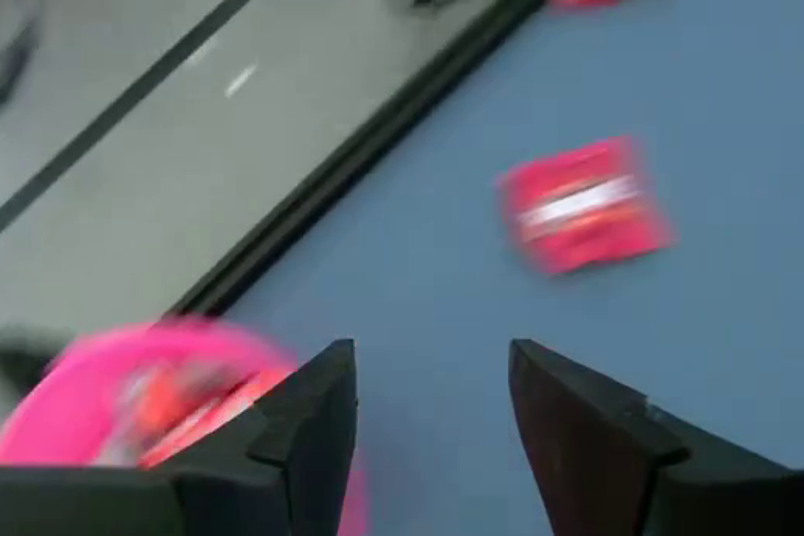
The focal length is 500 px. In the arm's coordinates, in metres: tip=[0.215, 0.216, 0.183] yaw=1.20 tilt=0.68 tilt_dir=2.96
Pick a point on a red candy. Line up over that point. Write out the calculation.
Red candy: pixel (581, 211)
Going straight down, the gripper lands at: (457, 418)
Offset right in the picture ≈ 0.078 m
Offset up in the picture ≈ 0.115 m
Picture right, in the arm's axes = (cos(yaw), sin(yaw)) = (cos(1.20), sin(1.20)) = (0.362, 0.932)
Picture up, in the arm's axes = (-sin(yaw), cos(yaw)) = (-0.932, 0.362)
Move = offset right × picture right + offset up × picture up = 0.078 × (0.362, 0.932) + 0.115 × (-0.932, 0.362) = (-0.079, 0.114) m
Goal = tip + move = (0.215, 0.216) + (-0.079, 0.114) = (0.136, 0.330) m
Length of the move = √((-0.079)² + 0.114²) = 0.139 m
Lined up to begin with (within 0.02 m)? 0.139 ≥ 0.02, so no
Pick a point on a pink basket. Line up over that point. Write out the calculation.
Pink basket: pixel (59, 426)
Going straight down, the gripper lands at: (457, 418)
Offset right in the picture ≈ -0.166 m
Offset up in the picture ≈ -0.009 m
Picture right, in the arm's axes = (cos(yaw), sin(yaw)) = (cos(1.20), sin(1.20)) = (0.362, 0.932)
Picture up, in the arm's axes = (-sin(yaw), cos(yaw)) = (-0.932, 0.362)
Move = offset right × picture right + offset up × picture up = -0.166 × (0.362, 0.932) + (-0.009) × (-0.932, 0.362) = (-0.052, -0.158) m
Goal = tip + move = (0.215, 0.216) + (-0.052, -0.158) = (0.163, 0.058) m
Length of the move = √((-0.052)² + (-0.158)²) = 0.166 m
Lined up to begin with (within 0.02 m)? 0.166 ≥ 0.02, so no
